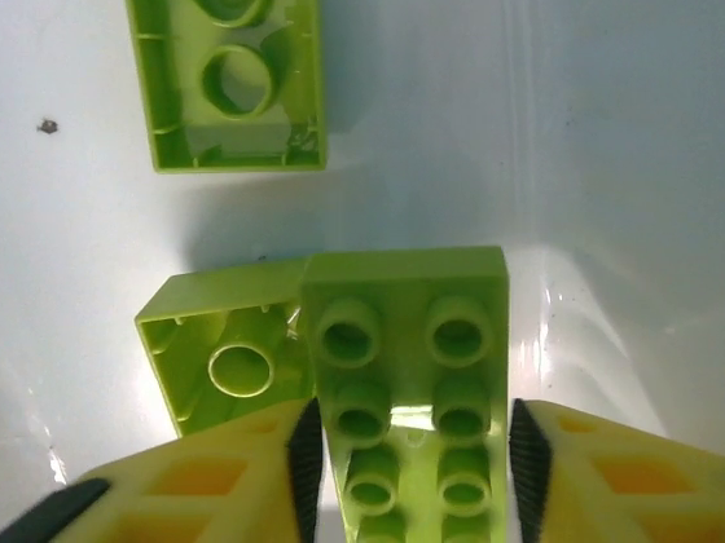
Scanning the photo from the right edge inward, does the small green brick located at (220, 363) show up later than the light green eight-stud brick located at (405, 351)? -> yes
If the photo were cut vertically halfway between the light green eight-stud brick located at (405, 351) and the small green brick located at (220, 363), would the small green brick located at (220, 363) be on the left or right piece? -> left
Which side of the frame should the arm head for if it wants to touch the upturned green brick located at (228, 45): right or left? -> left
